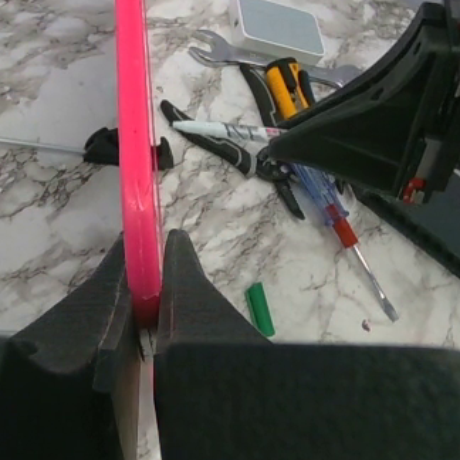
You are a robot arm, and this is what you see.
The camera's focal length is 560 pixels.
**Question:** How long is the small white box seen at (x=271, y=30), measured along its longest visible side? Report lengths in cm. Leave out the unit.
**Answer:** 10.7

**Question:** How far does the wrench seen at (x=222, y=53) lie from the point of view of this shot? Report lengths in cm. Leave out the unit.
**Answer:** 57.2

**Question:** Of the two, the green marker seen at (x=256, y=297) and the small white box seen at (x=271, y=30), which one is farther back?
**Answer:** small white box

